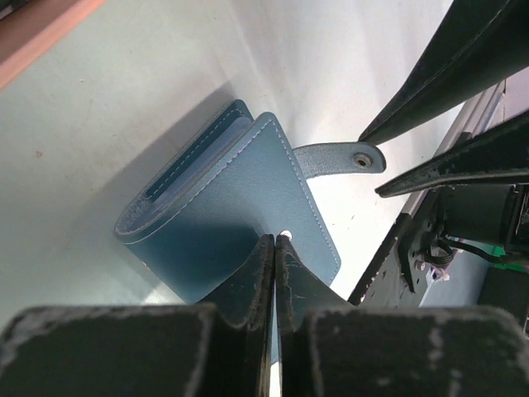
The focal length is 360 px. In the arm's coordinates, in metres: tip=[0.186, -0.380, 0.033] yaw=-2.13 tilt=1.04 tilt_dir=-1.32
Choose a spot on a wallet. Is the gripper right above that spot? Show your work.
Wallet: pixel (228, 194)
Where the gripper would land: (232, 230)
Gap right in the image ~ -0.020 m
Gap up in the image ~ 0.023 m
Image right, in the arm's axes = (cos(yaw), sin(yaw)) = (cos(-2.13), sin(-2.13)) = (-0.531, -0.848)
Image up, in the arm's axes = (-sin(yaw), cos(yaw)) = (0.848, -0.531)
Move = gap right * image right + gap up * image up = -0.020 * (-0.531, -0.848) + 0.023 * (0.848, -0.531) = (0.030, 0.005) m
Target = tip + move = (0.186, -0.380) + (0.030, 0.005) = (0.216, -0.375) m
Length of the move = sqrt(0.030**2 + 0.005**2) = 0.030 m
Lined up (within 0.02 m)? 0.030 >= 0.02, so no
